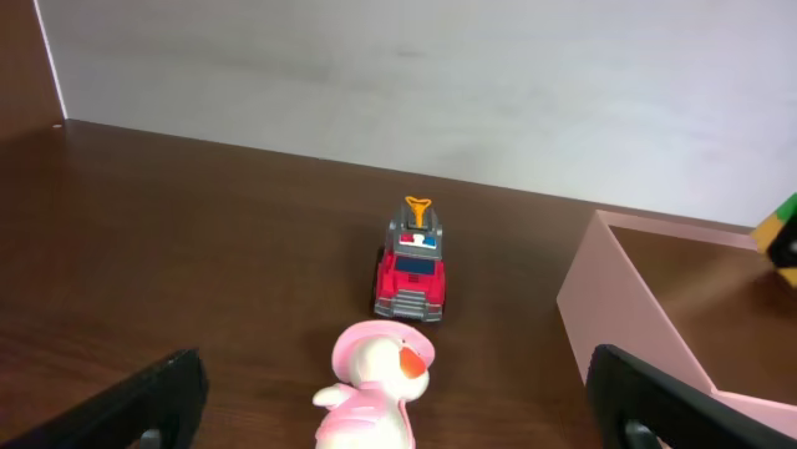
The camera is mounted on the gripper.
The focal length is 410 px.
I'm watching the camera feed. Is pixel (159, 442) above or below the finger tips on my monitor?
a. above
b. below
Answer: b. below
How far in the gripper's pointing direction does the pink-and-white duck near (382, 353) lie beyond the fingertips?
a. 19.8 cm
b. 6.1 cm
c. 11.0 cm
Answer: c. 11.0 cm
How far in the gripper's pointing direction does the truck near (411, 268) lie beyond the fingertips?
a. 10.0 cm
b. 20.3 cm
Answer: b. 20.3 cm
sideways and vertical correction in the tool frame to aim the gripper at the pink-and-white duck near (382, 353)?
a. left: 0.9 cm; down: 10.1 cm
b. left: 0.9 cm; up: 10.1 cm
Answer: a. left: 0.9 cm; down: 10.1 cm
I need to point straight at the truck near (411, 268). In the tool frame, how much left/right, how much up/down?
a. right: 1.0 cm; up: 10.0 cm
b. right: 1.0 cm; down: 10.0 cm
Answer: b. right: 1.0 cm; down: 10.0 cm
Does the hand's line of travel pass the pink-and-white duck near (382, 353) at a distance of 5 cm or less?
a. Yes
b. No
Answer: b. No
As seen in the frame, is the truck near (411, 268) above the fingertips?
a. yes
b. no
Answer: a. yes
